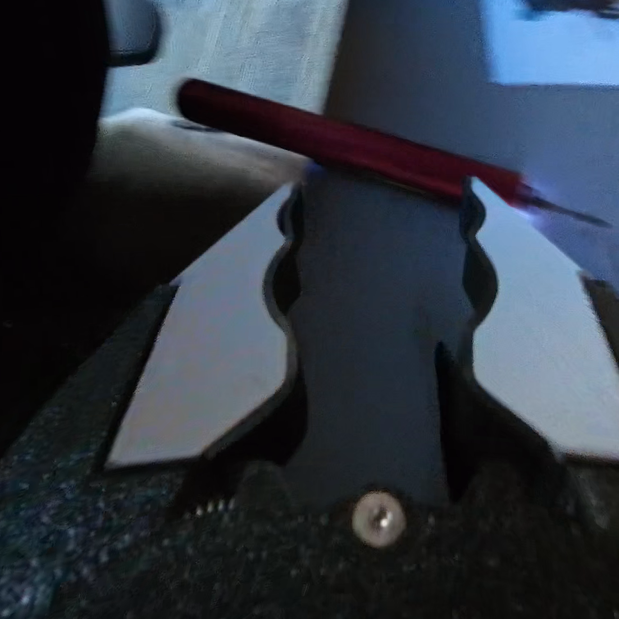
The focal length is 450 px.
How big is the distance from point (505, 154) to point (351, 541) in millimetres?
192

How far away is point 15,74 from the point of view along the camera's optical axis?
0.641 feet

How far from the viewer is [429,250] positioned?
19.2 centimetres

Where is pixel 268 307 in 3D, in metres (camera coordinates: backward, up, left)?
(-0.090, 0.001, 0.007)

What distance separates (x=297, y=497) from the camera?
7.22 inches

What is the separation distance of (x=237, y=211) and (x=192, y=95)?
0.398ft

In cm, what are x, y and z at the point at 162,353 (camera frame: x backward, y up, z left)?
(-8.5, -0.6, 2.4)

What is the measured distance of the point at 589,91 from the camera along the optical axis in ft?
0.634

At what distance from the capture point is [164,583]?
5.5 cm

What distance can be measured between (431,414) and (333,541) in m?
0.134

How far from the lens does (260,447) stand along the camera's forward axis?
7.6 cm

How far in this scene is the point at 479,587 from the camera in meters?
0.050

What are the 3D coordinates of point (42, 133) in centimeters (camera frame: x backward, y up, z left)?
(-22.1, 8.4, 12.1)

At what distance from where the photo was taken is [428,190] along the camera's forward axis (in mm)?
191

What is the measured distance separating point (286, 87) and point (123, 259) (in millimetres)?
880

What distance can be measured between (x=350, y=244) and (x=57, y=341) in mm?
208

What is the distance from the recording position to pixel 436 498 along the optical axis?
0.573ft
